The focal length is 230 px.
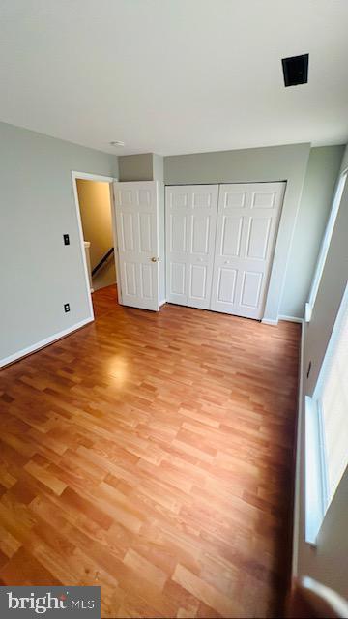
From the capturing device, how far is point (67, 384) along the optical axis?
2.20 metres

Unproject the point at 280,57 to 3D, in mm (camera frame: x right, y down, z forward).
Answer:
(550, -1297, 1171)

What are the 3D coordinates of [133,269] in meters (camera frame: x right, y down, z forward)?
(-0.67, -0.67, 3.78)

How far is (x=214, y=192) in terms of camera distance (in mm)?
3281

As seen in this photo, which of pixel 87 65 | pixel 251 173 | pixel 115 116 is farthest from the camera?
pixel 251 173

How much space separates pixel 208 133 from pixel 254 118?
0.56 meters

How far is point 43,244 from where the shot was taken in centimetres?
262

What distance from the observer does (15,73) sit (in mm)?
1326

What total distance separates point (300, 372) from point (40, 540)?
240 cm

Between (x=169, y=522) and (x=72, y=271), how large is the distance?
110 inches

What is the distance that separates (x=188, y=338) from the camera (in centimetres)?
306

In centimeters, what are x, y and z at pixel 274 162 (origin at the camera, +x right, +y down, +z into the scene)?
(125, -183, 285)

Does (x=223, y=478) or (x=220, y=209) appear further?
(x=220, y=209)

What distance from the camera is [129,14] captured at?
0.93 meters

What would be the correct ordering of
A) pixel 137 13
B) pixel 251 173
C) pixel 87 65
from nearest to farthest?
pixel 137 13 < pixel 87 65 < pixel 251 173

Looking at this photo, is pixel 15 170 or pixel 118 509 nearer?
pixel 118 509

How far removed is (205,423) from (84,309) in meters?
2.37

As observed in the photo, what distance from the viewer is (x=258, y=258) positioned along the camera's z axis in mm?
3293

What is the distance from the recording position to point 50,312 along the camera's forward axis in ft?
9.38

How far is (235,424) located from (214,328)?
5.45ft

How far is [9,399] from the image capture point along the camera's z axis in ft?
6.61

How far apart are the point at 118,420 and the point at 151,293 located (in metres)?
2.27

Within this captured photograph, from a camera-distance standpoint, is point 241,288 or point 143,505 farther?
point 241,288
